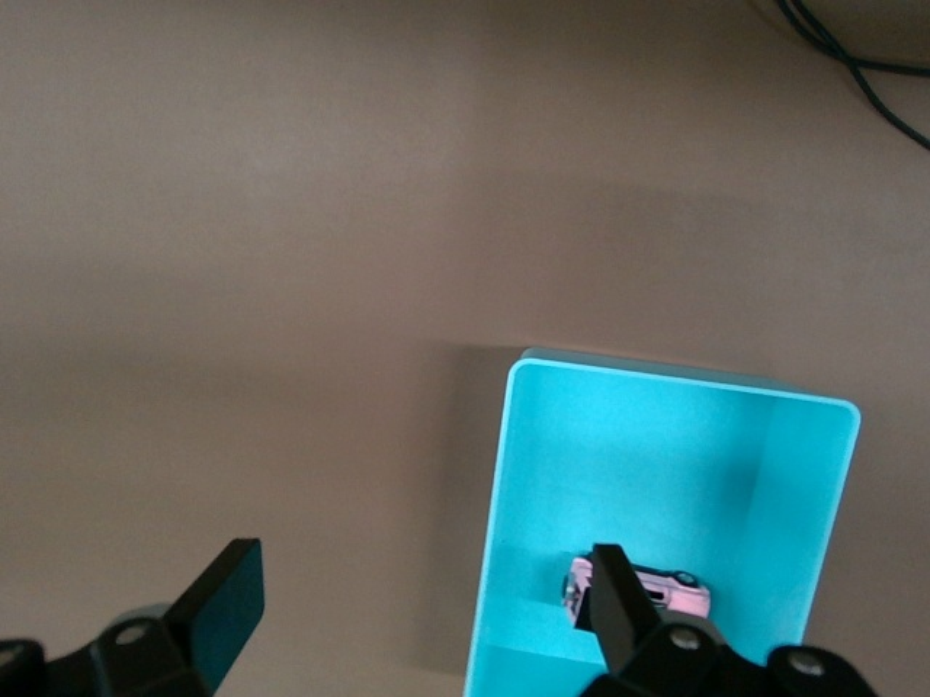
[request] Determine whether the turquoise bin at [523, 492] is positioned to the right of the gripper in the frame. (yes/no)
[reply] Yes
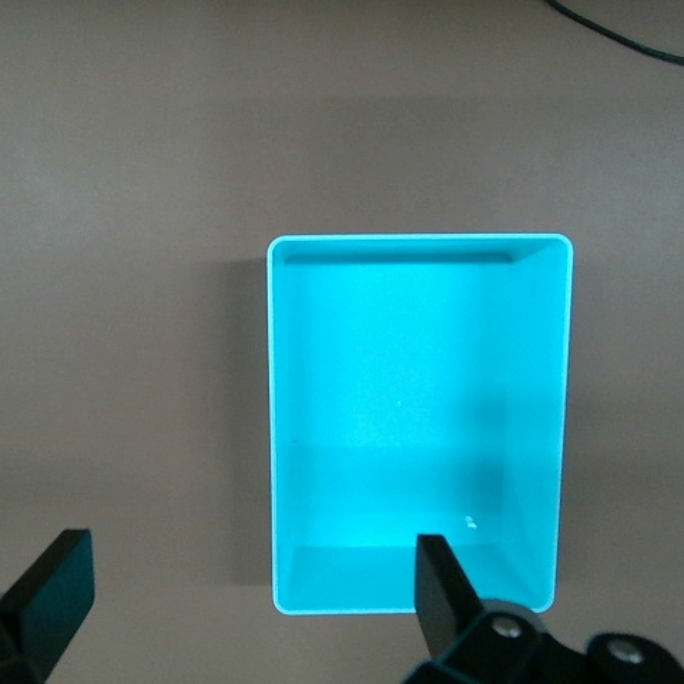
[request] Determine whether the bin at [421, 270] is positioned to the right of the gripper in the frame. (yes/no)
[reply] Yes
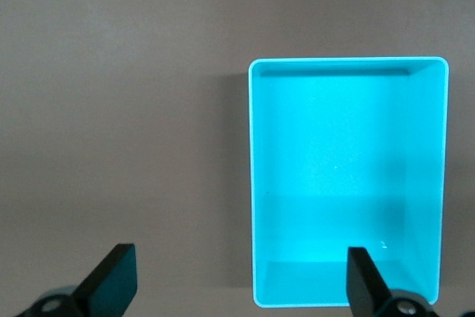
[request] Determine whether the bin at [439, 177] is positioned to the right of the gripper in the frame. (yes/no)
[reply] Yes
